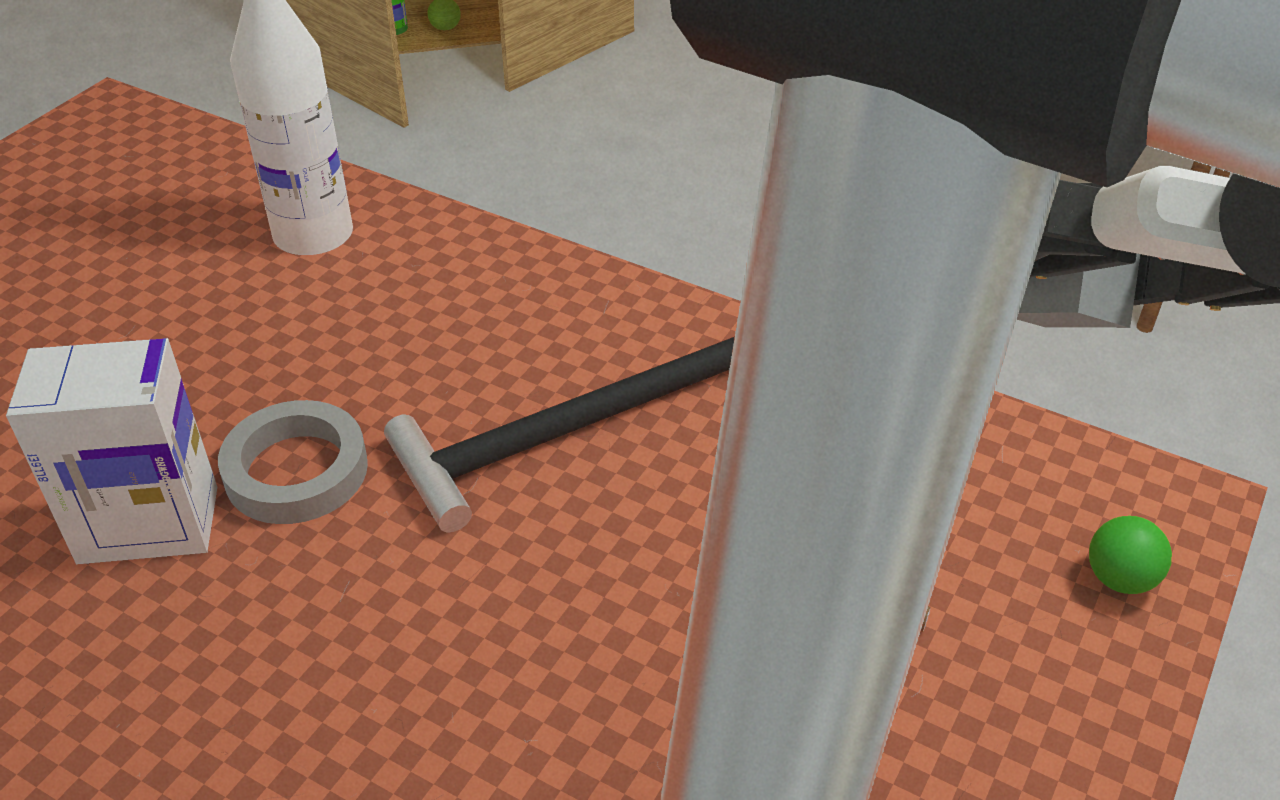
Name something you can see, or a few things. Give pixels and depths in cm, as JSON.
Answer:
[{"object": "hammer", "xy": [535, 430], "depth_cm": 102.2}, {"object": "ball", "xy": [1130, 554], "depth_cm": 89.8}]

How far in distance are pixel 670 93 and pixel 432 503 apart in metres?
2.03

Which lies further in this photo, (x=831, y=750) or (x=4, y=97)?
(x=4, y=97)

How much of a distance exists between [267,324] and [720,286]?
1.31 meters

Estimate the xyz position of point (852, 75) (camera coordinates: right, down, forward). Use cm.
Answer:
(4.6, -7.0, 28.0)

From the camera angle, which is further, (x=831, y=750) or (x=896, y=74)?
(x=831, y=750)

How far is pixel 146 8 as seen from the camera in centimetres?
312.0

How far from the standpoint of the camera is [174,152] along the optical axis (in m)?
1.34

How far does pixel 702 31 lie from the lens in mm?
296

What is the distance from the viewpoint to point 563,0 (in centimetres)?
281.8

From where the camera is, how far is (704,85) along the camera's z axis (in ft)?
9.40

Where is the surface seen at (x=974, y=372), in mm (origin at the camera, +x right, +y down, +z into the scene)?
(84, -7, 325)

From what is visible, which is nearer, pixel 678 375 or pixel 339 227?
pixel 678 375

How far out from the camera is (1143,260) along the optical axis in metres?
0.59

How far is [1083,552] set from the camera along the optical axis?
0.96m

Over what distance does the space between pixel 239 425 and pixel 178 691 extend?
230 mm

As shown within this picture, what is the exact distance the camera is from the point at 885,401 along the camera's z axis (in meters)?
0.32

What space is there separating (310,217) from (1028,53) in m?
1.02
